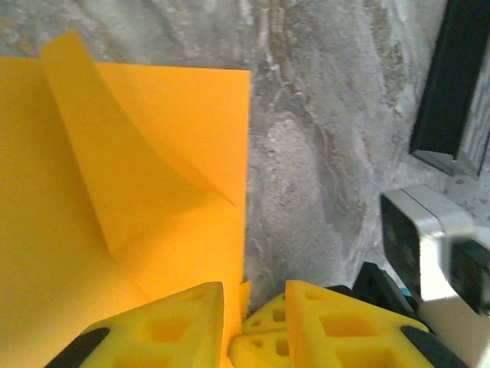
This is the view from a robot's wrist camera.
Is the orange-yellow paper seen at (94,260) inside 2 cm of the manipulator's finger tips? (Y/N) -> N.
